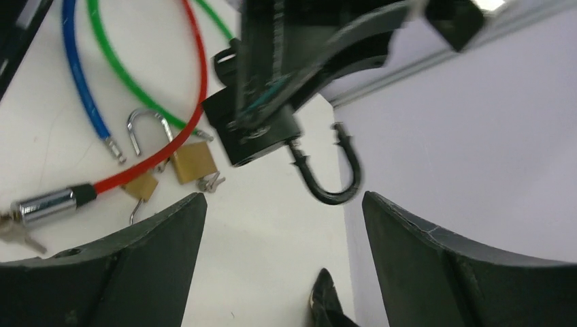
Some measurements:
If you want to line up with the brass padlock seen at [191, 159], is it a left or a right move?
left
how much further does the gripper need to advance to be level with the brass padlock seen at [191, 159]
183 millimetres
